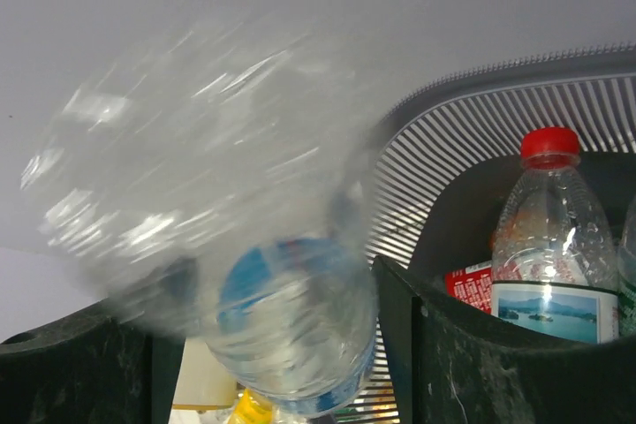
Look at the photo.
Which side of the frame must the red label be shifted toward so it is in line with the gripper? Left
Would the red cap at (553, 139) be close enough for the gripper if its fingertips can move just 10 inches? Yes
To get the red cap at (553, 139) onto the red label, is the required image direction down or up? Down
